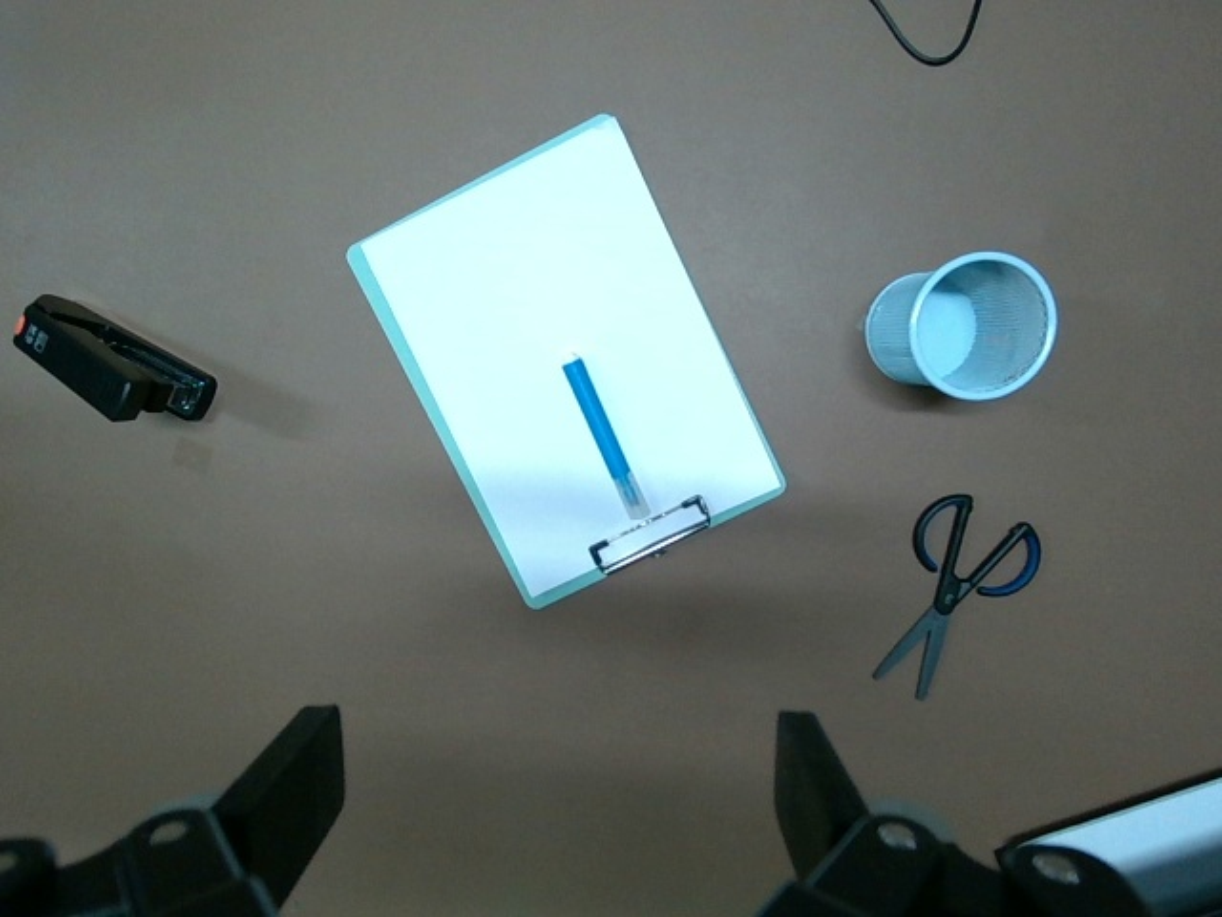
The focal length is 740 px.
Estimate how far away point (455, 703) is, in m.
0.593
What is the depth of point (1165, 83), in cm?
51.7
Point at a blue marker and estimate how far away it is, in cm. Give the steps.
Pixel: (634, 501)
Endpoints: (571, 361), (641, 518)
Size in the image = sqrt((641 - 571)^2 + (518 - 361)^2) = 172 px
Actual size ≈ 12.9 cm
Distance = focal length * actual size / size in the image = 740 * 12.9 / 172 = 55.5 cm
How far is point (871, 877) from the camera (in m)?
0.096
